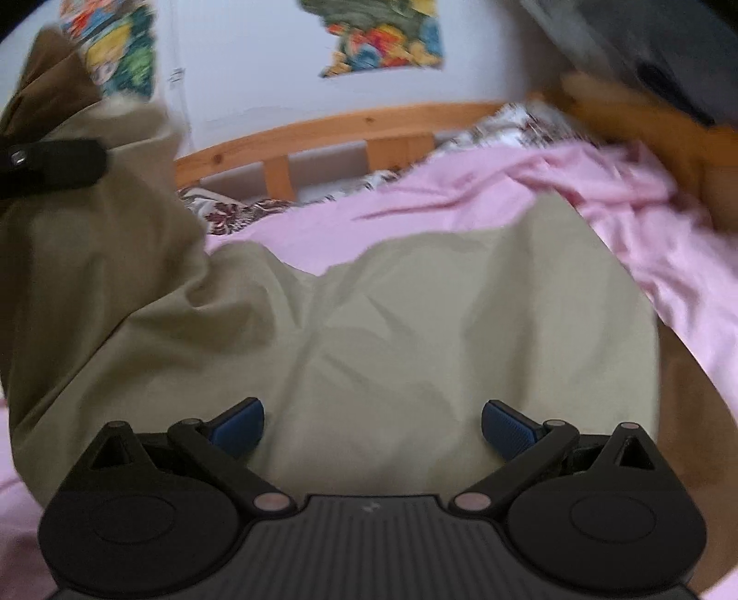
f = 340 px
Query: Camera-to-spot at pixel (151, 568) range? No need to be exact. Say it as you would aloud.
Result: thirty-three millimetres
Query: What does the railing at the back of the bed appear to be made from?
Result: It appears to be made of wood.
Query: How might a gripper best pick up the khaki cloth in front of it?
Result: Pinch a raised fold and lift gently
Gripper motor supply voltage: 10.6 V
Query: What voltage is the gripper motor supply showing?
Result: 10.6 V
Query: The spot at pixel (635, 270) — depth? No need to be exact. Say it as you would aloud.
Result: two hundred three millimetres
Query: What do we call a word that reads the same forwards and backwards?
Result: It is called a palindrome.
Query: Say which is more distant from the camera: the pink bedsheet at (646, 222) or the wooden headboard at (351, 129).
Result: the wooden headboard
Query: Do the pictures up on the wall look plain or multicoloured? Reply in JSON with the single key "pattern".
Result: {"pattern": "multicoloured"}
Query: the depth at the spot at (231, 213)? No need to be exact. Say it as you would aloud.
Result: five hundred fifty-four millimetres
